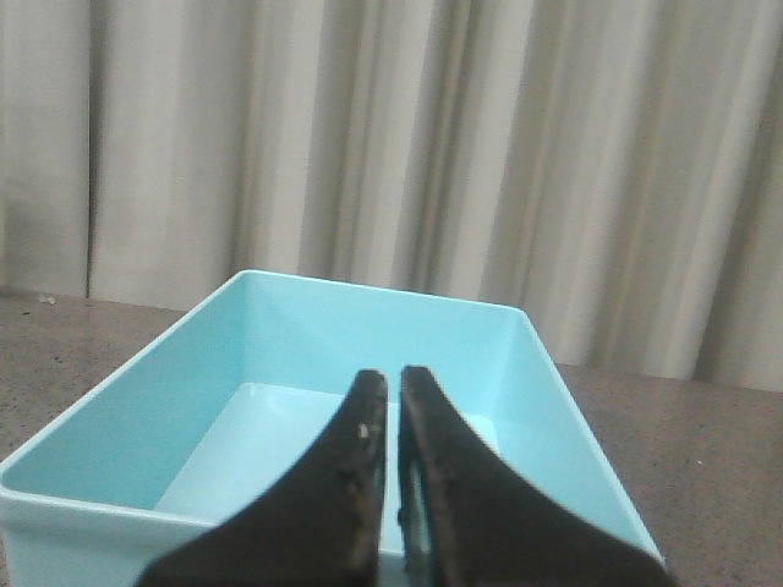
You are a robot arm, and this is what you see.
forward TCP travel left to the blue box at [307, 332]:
36 cm
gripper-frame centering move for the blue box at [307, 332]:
Left: 7 cm and down: 15 cm
